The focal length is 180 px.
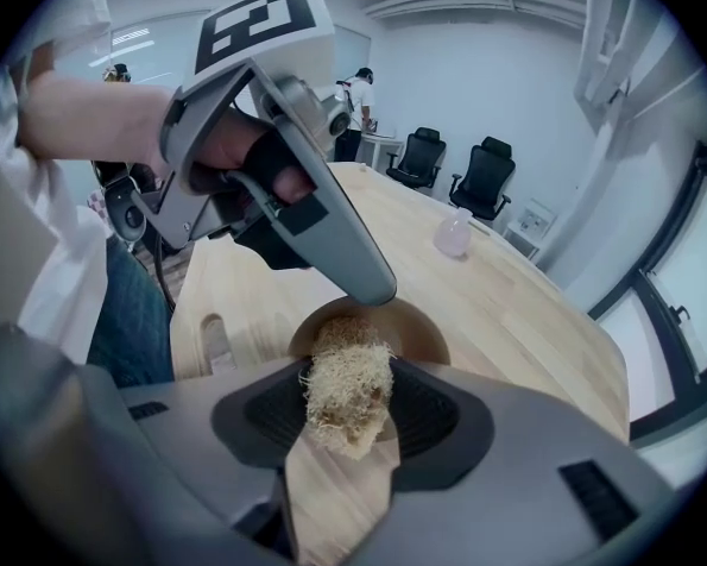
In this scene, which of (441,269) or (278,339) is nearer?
(278,339)

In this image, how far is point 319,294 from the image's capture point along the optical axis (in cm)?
25.2

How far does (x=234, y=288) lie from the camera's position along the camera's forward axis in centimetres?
23.9

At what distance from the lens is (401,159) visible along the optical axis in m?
2.16

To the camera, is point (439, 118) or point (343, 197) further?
point (439, 118)

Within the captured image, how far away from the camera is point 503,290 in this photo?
299 mm

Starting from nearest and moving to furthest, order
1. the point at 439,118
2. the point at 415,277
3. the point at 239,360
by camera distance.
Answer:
1. the point at 239,360
2. the point at 415,277
3. the point at 439,118

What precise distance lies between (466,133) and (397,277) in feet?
8.21

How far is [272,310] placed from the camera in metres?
0.23

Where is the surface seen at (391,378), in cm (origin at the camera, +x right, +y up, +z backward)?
(2.1, -5.3, -9.2)

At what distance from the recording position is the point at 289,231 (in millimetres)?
76

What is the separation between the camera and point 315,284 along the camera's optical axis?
0.865ft

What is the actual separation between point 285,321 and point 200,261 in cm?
21.8

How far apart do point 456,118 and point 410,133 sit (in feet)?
2.09

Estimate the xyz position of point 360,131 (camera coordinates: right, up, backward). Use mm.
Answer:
(105, 2111, -2009)

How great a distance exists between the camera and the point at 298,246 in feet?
0.26

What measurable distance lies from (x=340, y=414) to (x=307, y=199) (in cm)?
10.3

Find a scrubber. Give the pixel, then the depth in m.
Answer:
(346, 382), 0.083 m
